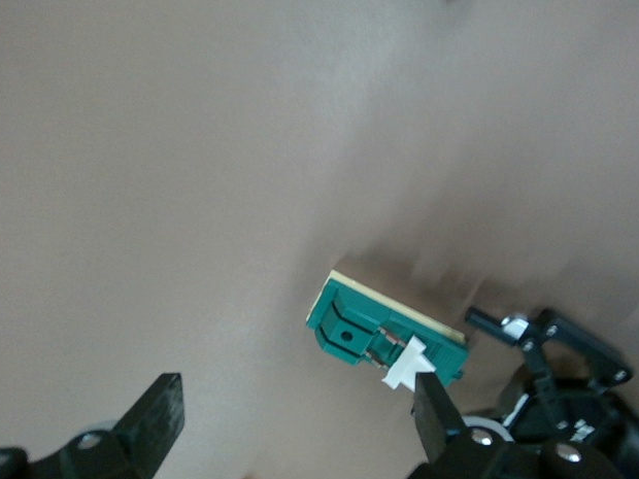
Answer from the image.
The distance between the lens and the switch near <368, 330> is 27.6 centimeters.
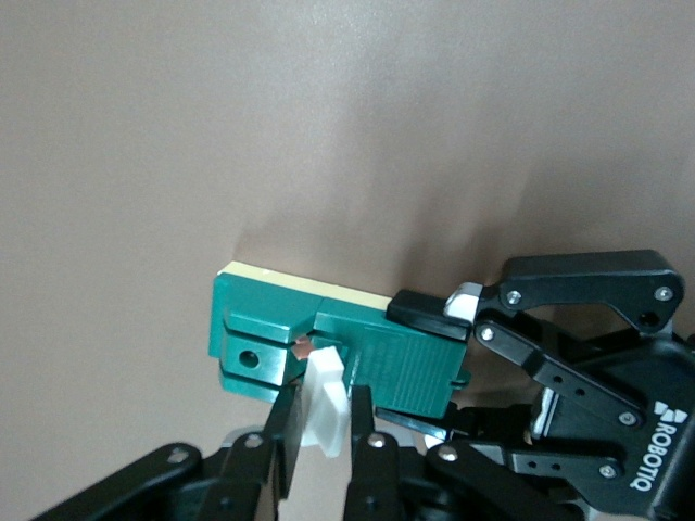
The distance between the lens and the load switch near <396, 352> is 18.1 centimeters.
